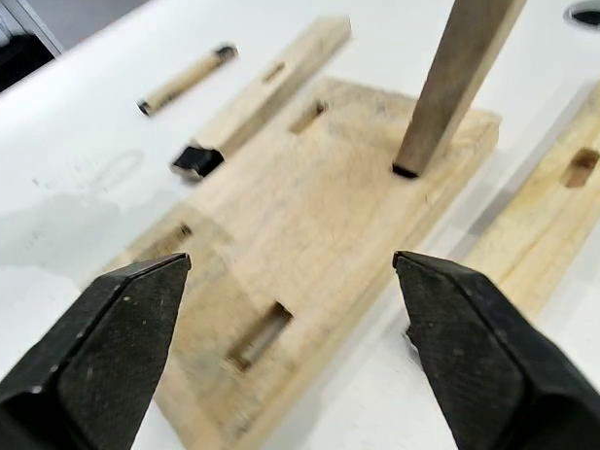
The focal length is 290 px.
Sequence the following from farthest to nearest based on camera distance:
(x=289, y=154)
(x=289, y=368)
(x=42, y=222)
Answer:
1. (x=42, y=222)
2. (x=289, y=154)
3. (x=289, y=368)

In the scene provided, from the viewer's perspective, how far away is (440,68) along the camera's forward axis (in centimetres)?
13.6

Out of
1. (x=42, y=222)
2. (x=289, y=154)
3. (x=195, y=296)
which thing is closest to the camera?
(x=195, y=296)

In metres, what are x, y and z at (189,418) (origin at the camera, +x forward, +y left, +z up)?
(0.123, 0.048, -0.084)

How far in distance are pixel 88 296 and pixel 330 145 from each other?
169mm

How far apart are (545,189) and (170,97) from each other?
0.343m

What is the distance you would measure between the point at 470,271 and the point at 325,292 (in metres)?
0.080

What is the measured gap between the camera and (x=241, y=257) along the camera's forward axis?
0.168m

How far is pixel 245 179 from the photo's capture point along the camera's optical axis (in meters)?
0.204

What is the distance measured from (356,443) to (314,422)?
0.066 ft

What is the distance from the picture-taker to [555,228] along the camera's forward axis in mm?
141

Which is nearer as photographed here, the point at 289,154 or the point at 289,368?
the point at 289,368

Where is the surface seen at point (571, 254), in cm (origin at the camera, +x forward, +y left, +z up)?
(13.3, -12.1, -1.3)

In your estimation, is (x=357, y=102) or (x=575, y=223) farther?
(x=357, y=102)

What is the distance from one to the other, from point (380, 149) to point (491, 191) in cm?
7.2

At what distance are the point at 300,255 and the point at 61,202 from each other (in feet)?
0.840

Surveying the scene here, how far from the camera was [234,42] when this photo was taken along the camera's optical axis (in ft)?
1.251

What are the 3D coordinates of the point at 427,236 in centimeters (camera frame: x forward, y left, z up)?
(17.5, -7.5, -0.7)

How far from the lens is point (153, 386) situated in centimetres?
7.5

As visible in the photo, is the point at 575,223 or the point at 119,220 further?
the point at 119,220

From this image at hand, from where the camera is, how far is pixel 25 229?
0.869 ft

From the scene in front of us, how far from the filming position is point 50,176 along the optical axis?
0.305 m

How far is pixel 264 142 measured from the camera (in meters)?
0.221
